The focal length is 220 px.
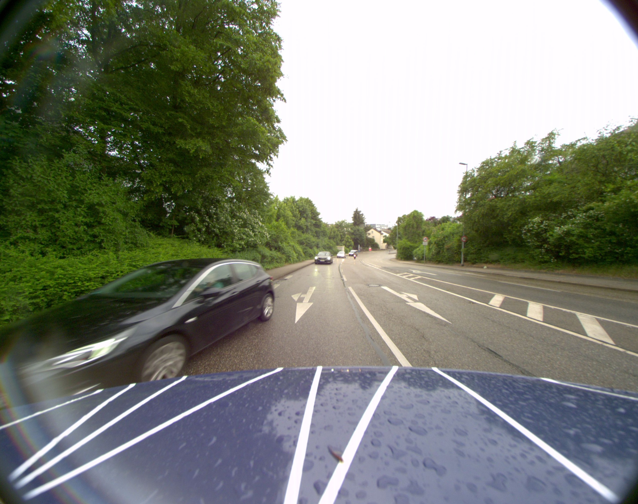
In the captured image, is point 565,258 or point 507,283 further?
point 565,258

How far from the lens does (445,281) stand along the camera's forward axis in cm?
1259

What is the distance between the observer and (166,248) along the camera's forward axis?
8.63m

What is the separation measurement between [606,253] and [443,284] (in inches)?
409

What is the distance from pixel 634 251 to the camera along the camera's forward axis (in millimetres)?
10509

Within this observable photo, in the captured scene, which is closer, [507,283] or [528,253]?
[507,283]

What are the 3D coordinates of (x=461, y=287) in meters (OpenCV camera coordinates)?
(6.54, 1.52, 10.37)

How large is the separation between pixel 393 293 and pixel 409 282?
11.0 feet

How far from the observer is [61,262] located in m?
5.30

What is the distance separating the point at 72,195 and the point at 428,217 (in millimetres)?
61808

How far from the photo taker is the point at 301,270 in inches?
726

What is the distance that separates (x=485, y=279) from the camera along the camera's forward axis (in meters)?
13.7

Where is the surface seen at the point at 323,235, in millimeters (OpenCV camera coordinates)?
(988, -5691, 65565)

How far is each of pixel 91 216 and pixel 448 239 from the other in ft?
95.7

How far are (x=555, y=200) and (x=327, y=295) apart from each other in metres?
15.0

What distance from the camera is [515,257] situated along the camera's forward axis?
17.1 m

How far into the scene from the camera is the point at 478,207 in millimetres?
18914

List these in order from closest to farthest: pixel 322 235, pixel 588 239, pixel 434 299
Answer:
pixel 434 299 → pixel 588 239 → pixel 322 235

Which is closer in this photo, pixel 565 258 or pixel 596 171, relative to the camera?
pixel 596 171

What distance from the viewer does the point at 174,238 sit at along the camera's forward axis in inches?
475

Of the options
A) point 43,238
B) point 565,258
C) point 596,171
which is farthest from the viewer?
point 565,258

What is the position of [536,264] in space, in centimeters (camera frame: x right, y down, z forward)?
(1470, 69, 1519)

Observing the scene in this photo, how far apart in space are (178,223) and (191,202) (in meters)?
2.55
